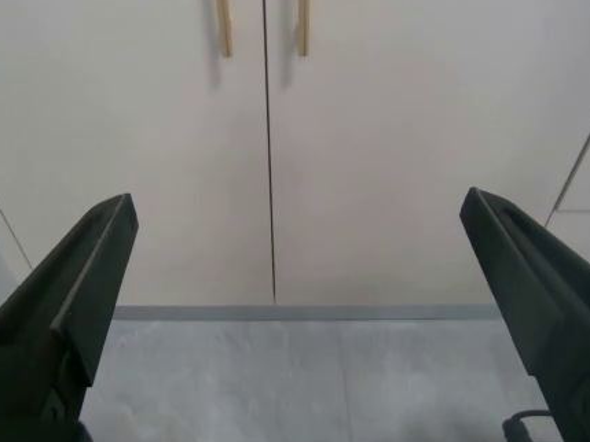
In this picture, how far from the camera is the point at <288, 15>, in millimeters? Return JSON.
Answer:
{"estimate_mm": 447}
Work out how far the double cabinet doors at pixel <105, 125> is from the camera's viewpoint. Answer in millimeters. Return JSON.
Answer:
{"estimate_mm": 515}
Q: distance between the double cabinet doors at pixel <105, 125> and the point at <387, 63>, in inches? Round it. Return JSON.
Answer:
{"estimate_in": 13}
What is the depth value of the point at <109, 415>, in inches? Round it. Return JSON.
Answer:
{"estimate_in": 27}
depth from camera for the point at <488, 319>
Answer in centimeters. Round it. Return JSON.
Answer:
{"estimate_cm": 85}
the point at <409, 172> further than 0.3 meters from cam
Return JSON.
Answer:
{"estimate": true}
